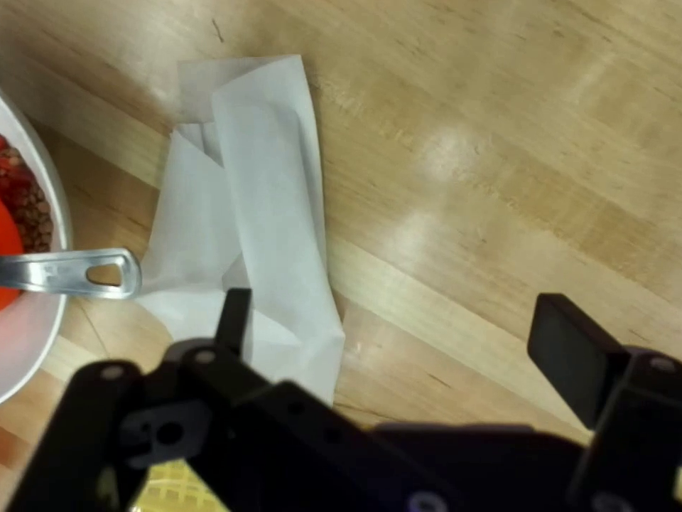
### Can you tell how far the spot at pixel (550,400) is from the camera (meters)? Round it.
0.28

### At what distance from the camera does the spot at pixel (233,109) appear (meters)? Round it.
0.23

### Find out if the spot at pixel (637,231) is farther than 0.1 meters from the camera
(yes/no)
Yes

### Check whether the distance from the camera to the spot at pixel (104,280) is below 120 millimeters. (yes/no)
No

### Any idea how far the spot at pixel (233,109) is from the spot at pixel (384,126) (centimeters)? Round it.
7

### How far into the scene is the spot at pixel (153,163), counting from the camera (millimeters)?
253

